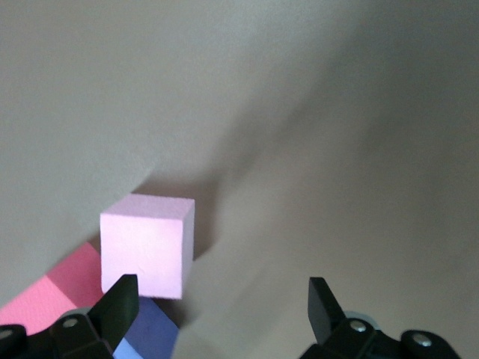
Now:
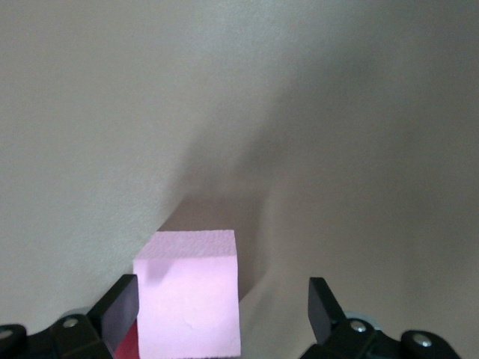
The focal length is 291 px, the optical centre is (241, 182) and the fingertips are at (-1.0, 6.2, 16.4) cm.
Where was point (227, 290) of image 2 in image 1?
[173, 247]
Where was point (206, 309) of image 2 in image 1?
[156, 259]
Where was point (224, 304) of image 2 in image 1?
[170, 257]
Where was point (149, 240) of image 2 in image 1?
[121, 199]
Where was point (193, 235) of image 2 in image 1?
[158, 200]
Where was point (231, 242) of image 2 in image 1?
[186, 209]
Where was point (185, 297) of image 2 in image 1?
[140, 247]
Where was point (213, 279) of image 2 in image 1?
[163, 237]
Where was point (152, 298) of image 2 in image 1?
[113, 244]
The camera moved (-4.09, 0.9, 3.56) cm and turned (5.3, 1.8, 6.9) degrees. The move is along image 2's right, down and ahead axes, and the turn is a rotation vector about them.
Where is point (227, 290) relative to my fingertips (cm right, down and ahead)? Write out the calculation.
Match in image 1: (173, 247)
Lens distortion: small
With the camera's turn undone = (173, 247) rotated by (-5.3, -1.8, -6.9) degrees = (172, 285)
Parallax in x = 172 - 227 = -55 px
Pixels from centre = 172 - 241 = -69 px
Depth = (focal length * move right - pixels from centre * move ahead) / parallax = (291 * (-4.09) - (-69) * 3.56) / (-55) = (-1190.19 - (-245.64)) / (-55) = -944.55 / (-55) = 17.2 cm
Right of the camera = (x - centre x) * depth / focal length = (227 - 241) * 17.2 / 291 = -0.8 cm
Down from the camera = (y - centre y) * depth / focal length = (290 - 182) * 17.2 / 291 = 6.4 cm
From the fingertips = (right, down, depth) - fingertips = (-0.8, 6.4, 17.2) - (-1.0, 6.2, 16.4) = (0.2, 0.2, 0.8) cm
Between the fingers? maybe
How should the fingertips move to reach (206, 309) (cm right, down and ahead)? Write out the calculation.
Match in image 1: (156, 259)
Lens distortion: small
With the camera's turn undone = (156, 259) rotated by (-5.3, -1.8, -6.9) degrees = (155, 300)
Parallax in x = 155 - 206 = -51 px
Pixels from centre = 155 - 241 = -86 px
Depth = (focal length * move right - pixels from centre * move ahead) / parallax = (291 * (-4.09) - (-86) * 3.56) / (-51) = (-1190.19 - (-306.16)) / (-51) = -884.03 / (-51) = 17.3 cm
Right of the camera = (x - centre x) * depth / focal length = (206 - 241) * 17.3 / 291 = -2.1 cm
Down from the camera = (y - centre y) * depth / focal length = (309 - 182) * 17.3 / 291 = 7.6 cm
From the fingertips = (right, down, depth) - fingertips = (-2.1, 7.6, 17.3) - (-1.0, 6.2, 16.4) = (-1.1, 1.4, 0.9) cm
Between the fingers? maybe
